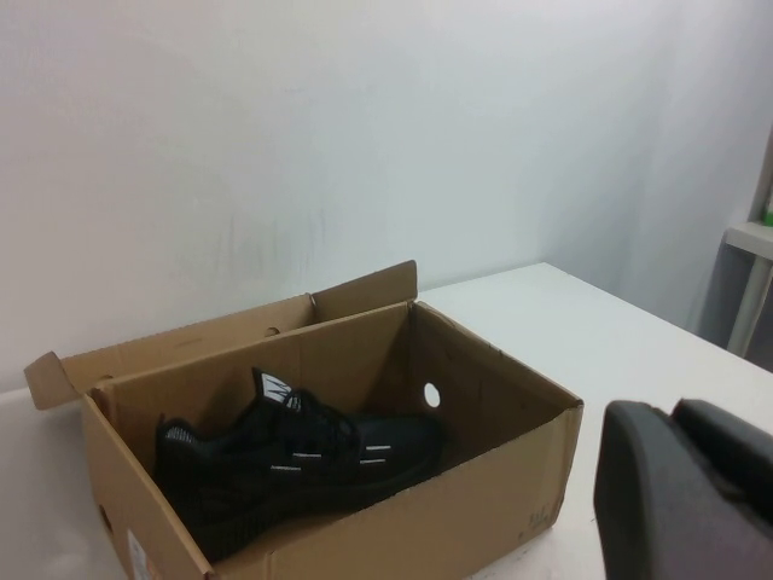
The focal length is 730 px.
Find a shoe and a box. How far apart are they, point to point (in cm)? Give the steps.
Shoe: at (294, 458), depth ≈ 57.7 cm
Box: at (364, 353), depth ≈ 70.2 cm
Difference across the image ≈ 9.1 cm
Depth difference = 70.2 - 57.7 = 12.5 cm
Straight-line distance = √(difference across the image² + depth difference²) = √(9.1² + 12.5²) = 15.5 cm
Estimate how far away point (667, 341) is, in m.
0.944
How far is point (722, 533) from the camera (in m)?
0.073
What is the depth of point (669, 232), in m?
1.290
